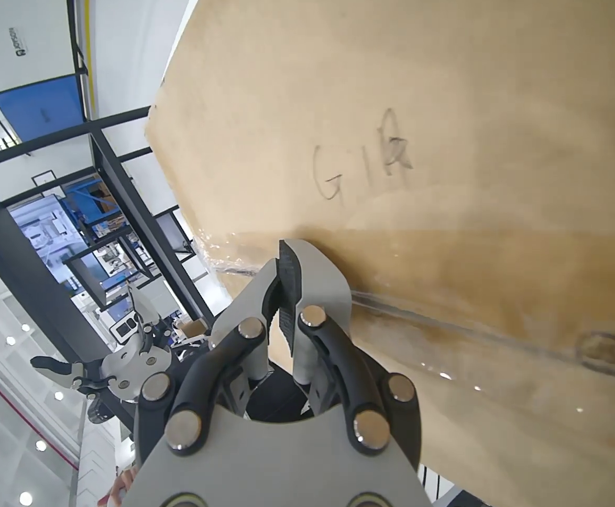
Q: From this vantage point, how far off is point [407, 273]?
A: 8.6 cm.
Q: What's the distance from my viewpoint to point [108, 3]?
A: 159.5 cm.
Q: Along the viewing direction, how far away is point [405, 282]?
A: 8.9 cm.
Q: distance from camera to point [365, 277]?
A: 10.2 cm.
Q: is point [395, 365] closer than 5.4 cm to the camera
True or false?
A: False.
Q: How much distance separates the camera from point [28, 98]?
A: 234.3 cm.
